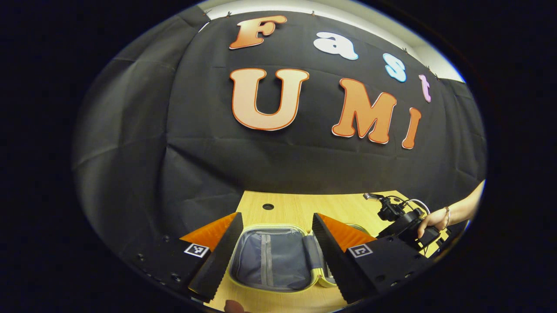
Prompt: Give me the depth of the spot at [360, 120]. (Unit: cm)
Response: Approx. 58.1 centimeters.

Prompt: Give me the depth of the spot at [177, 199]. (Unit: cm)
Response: Approx. 62.5 centimeters.

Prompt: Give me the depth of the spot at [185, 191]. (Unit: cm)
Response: Approx. 65.6 centimeters.

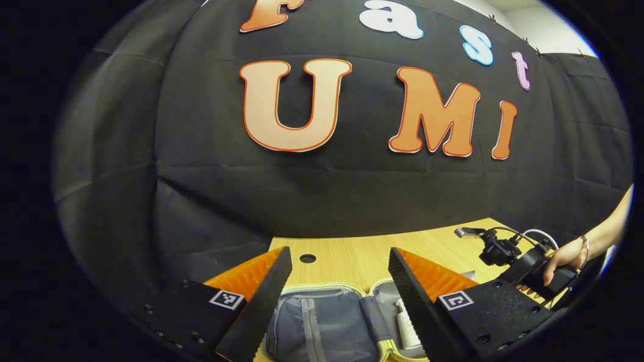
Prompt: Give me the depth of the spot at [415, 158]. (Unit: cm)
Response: Approx. 63.3 centimeters.

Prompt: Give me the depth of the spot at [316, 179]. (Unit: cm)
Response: Approx. 66.0 centimeters.

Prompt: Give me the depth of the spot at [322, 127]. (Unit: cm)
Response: Approx. 58.4 centimeters.

